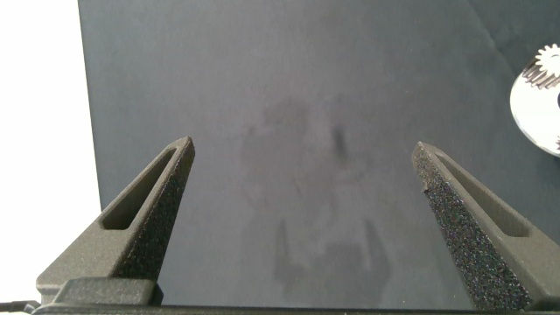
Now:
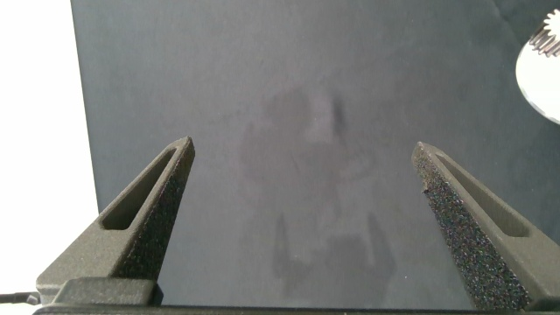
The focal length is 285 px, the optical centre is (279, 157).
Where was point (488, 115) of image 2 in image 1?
[484, 143]
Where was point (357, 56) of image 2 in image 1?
[358, 83]
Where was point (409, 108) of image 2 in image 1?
[408, 135]
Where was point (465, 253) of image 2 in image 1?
on the gripper
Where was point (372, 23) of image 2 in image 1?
[372, 51]
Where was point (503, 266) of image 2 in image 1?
on the gripper
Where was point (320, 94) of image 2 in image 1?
[322, 120]
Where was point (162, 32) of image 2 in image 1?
[169, 54]
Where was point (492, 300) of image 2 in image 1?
on the gripper
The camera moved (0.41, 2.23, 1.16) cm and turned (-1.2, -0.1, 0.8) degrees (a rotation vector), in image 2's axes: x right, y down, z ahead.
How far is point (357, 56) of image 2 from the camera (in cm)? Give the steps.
In image 1: (358, 83)
Lens distortion: small
Corrected for the turn = (358, 83) rotated by (1.2, 0.1, -0.8) degrees = (358, 75)
Disparity in y = 75 − 56 = 19 px
Pixels from centre = 75 − 157 = -82 px
Depth = (focal length × move down − pixels from centre × move ahead) ÷ disparity = (285 × 2.23 − (-82) × 1.16) ÷ 19 = (635.55 − (-95.12)) ÷ 19 = 730.67 ÷ 19 = 38.5 cm
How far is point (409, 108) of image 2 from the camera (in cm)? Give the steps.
In image 1: (408, 135)
Lens distortion: small
Corrected for the turn = (408, 135) rotated by (1.2, 0.1, -0.8) degrees = (408, 127)
Disparity in y = 127 − 108 = 19 px
Pixels from centre = 127 − 157 = -30 px
Depth = (focal length × move down − pixels from centre × move ahead) ÷ disparity = (285 × 2.23 − (-30) × 1.16) ÷ 19 = (635.55 − (-34.8)) ÷ 19 = 670.35 ÷ 19 = 35.3 cm
